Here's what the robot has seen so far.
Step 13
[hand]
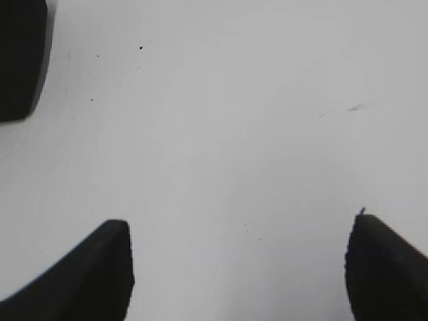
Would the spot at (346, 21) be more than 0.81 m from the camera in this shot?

No

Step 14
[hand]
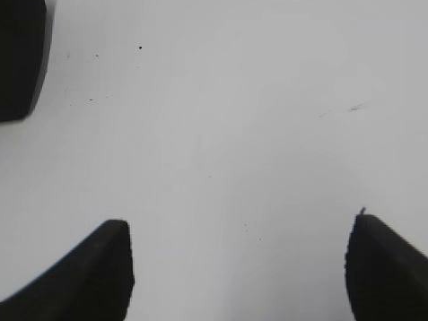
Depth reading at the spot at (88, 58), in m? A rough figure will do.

Approx. 0.45 m

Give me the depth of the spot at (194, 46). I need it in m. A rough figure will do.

Approx. 0.44 m

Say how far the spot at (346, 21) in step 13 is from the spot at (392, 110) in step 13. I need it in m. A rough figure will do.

Approx. 0.11 m

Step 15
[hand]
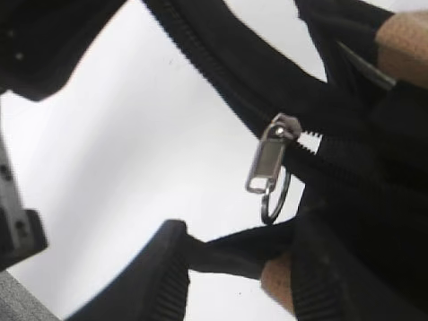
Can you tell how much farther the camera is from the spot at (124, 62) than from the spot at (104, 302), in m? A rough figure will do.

Approx. 0.30 m

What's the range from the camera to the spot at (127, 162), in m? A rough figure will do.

Approx. 0.37 m

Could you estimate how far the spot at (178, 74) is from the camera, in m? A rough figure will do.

Approx. 0.35 m

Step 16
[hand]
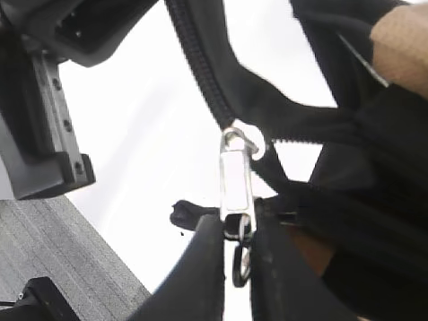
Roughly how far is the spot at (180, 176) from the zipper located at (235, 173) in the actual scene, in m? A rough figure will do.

Approx. 0.29 m

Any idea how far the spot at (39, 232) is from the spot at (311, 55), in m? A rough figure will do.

Approx. 1.61 m

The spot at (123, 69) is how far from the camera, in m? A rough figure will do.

Approx. 0.46 m

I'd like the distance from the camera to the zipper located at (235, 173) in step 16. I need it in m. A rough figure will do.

Approx. 0.12 m

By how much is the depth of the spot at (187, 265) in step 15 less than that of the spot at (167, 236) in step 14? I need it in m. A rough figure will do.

0.22 m

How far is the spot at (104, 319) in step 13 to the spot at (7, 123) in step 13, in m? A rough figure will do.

Approx. 0.37 m

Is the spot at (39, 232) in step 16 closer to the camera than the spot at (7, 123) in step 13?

No

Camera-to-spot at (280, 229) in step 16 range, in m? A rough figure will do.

Approx. 0.11 m

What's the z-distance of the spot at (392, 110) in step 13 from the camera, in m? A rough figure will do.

Approx. 0.37 m

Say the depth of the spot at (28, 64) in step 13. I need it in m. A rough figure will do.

Approx. 0.43 m

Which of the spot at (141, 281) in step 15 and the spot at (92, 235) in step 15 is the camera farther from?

The spot at (92, 235) in step 15

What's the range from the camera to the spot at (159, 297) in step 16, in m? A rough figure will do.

Approx. 0.08 m

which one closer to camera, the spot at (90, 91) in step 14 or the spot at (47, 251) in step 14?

The spot at (47, 251) in step 14

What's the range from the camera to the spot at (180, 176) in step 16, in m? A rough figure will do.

Approx. 0.41 m

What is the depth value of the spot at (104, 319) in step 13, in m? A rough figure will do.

Approx. 0.10 m

